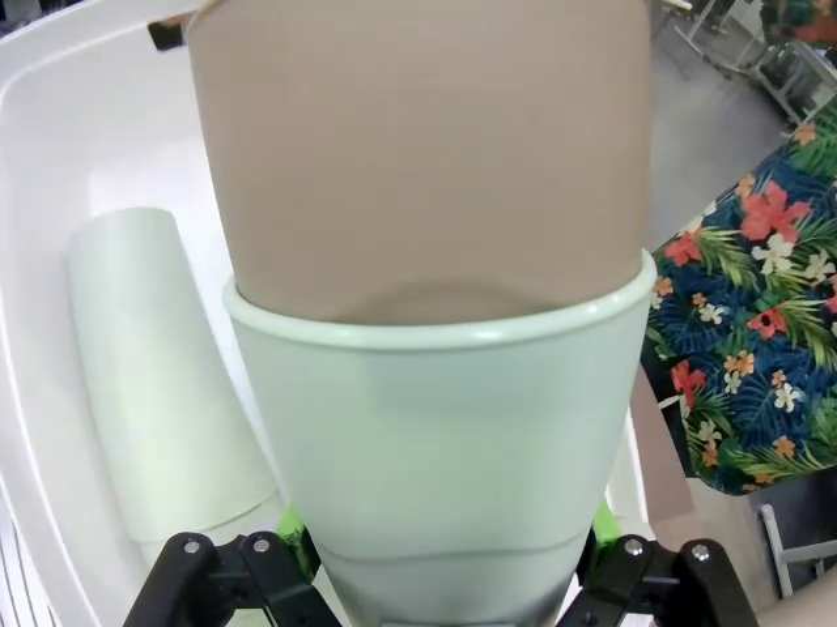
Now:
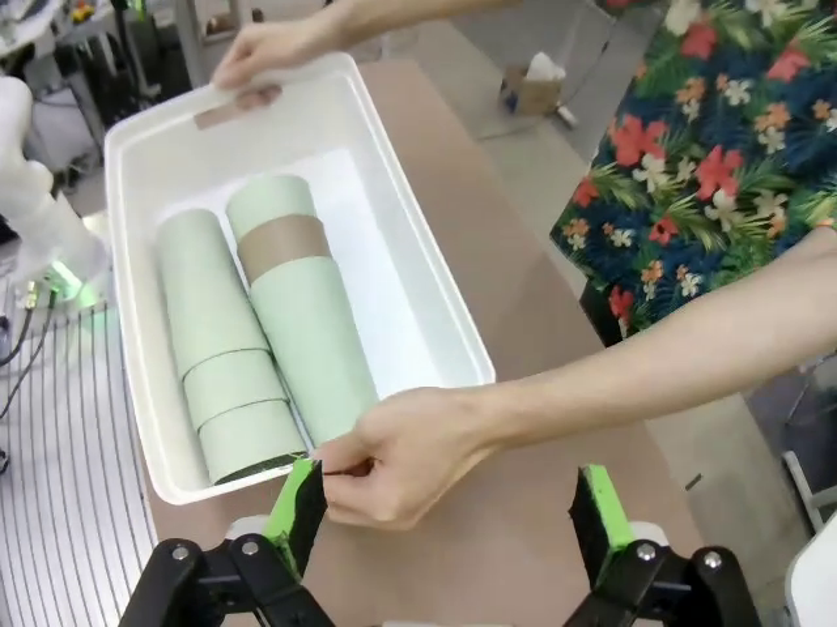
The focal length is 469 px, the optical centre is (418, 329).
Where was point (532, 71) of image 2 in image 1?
hidden
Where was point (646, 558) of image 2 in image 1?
on the gripper
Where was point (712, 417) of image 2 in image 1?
hidden
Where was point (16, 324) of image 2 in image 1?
out of view
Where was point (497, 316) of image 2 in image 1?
hidden
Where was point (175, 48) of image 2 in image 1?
out of view
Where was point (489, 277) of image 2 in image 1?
hidden
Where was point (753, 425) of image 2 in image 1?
hidden
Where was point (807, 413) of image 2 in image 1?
hidden
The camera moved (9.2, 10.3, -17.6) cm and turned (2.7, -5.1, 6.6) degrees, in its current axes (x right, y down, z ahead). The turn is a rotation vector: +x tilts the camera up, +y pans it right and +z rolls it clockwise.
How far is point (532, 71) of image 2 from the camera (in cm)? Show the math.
Same point in image 1: hidden, so can't triangulate
Depth by eye: about 214.6 cm
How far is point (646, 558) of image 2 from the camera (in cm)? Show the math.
Same point in image 1: it moves with the camera, so can't triangulate
Depth by eye: about 8.4 cm
